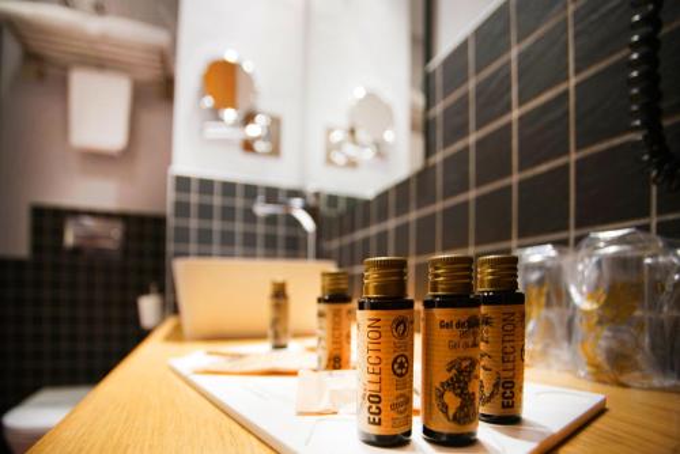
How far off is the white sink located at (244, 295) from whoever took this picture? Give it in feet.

4.8 ft

